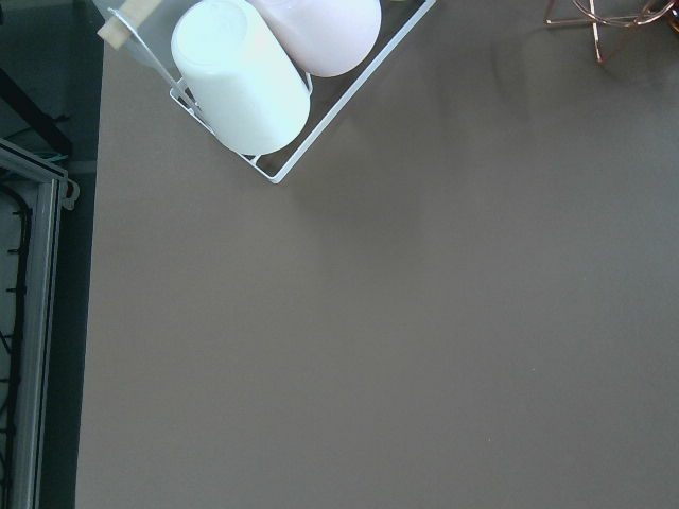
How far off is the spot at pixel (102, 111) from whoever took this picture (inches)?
18.3 inches
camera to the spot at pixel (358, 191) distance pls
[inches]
16.8 inches
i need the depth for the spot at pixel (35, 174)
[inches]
45.3 inches
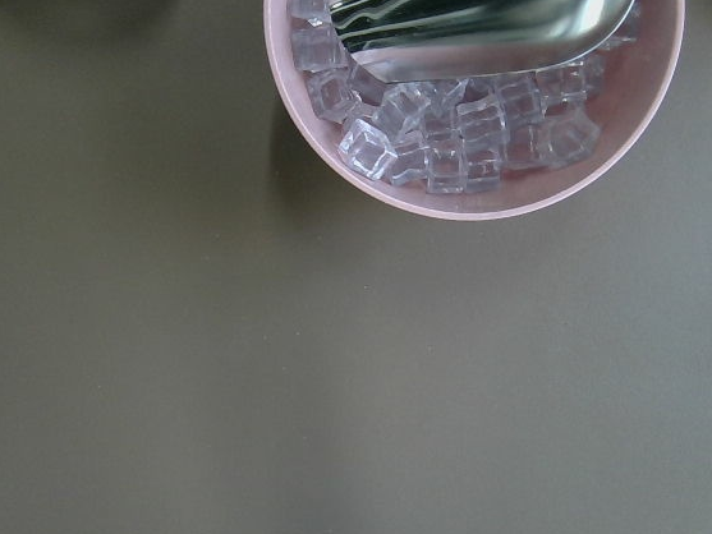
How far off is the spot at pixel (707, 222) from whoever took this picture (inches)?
14.8 inches
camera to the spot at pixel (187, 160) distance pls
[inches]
15.0 inches
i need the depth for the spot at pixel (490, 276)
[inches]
15.0 inches
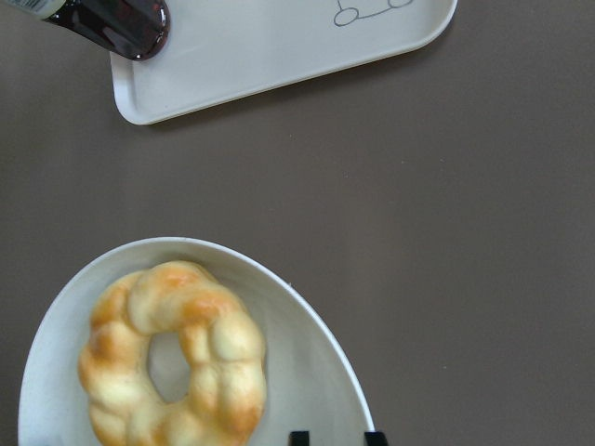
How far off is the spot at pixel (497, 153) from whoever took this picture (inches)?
11.0 inches
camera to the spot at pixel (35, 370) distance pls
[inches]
8.3 inches
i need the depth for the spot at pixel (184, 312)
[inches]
6.7 inches
